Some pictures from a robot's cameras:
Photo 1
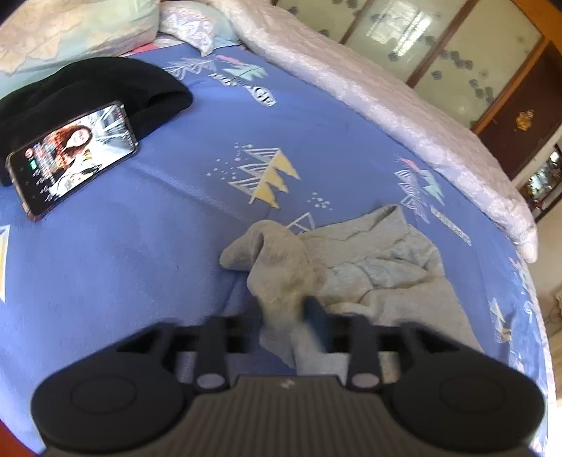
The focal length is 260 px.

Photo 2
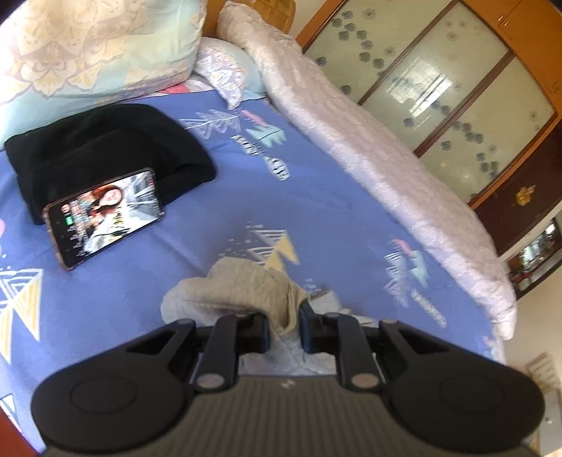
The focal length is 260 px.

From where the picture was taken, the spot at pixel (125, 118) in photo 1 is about 25.2 cm away.
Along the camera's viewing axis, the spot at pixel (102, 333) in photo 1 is 15.3 cm out.
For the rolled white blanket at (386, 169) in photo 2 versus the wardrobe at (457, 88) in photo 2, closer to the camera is the rolled white blanket.
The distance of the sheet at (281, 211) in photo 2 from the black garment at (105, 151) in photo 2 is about 32.1 cm.
